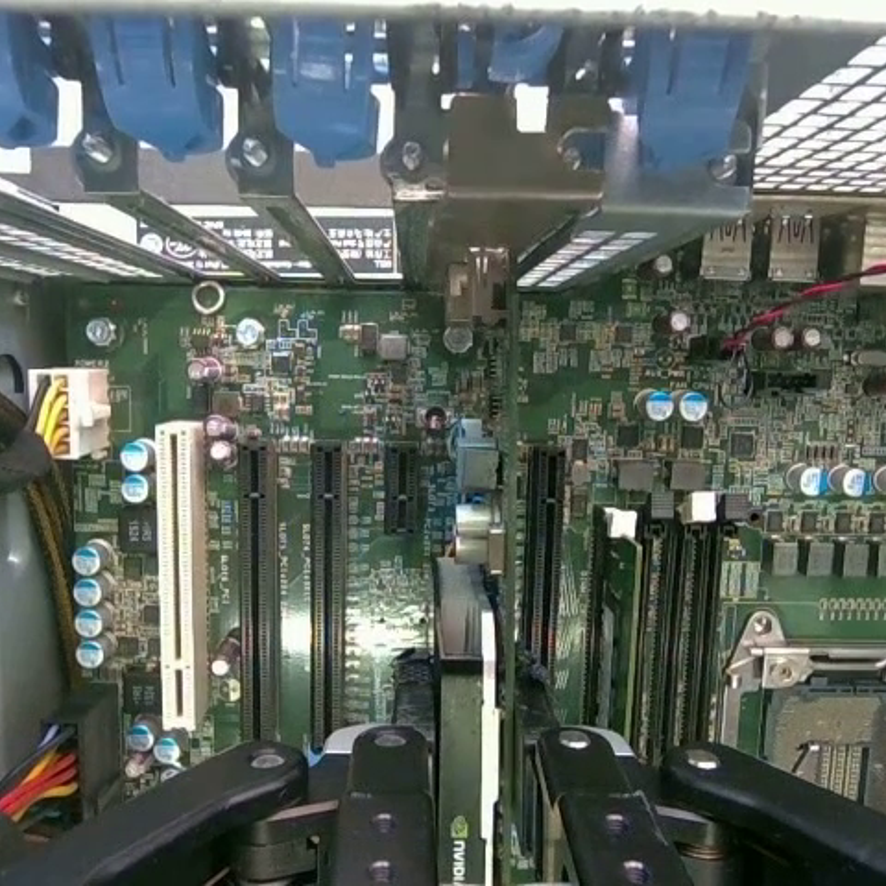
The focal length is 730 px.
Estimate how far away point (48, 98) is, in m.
0.087
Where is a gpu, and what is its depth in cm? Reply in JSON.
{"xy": [466, 665], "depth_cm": 13.0}
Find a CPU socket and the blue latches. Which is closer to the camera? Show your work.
CPU socket: at (844, 711), depth: about 21.8 cm
Blue latches: at (152, 74), depth: about 7.9 cm
Comparison: 7.9 < 21.8
Closer: blue latches
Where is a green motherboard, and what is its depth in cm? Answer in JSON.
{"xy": [355, 397], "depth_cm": 20.7}
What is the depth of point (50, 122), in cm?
8.8
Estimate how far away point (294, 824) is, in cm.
9.3
